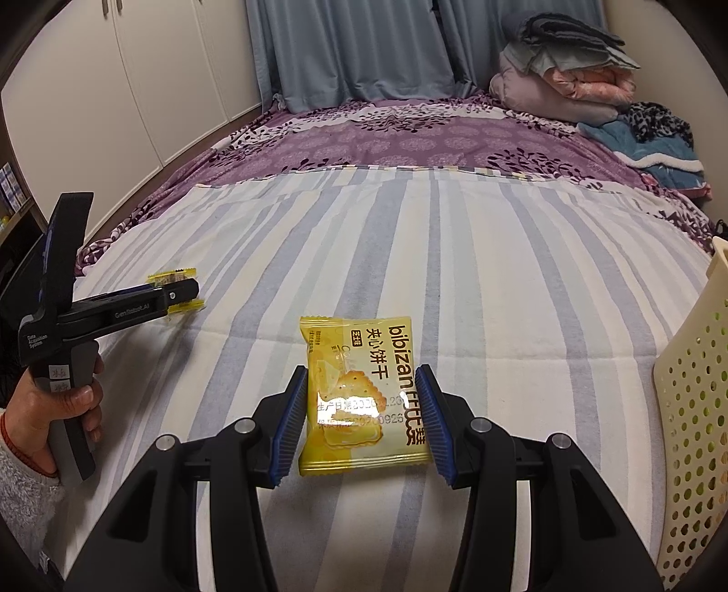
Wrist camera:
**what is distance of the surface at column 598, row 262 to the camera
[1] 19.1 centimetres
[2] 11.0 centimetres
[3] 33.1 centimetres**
1

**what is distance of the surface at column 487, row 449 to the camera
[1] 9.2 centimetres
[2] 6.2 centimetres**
2

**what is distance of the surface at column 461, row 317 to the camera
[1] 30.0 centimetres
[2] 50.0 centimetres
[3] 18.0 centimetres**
3

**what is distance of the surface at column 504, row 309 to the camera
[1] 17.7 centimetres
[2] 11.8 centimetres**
1

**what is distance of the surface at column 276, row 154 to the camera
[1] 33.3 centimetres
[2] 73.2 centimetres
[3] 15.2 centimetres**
2

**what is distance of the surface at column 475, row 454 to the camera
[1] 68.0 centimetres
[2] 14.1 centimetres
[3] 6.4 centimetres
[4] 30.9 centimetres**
3

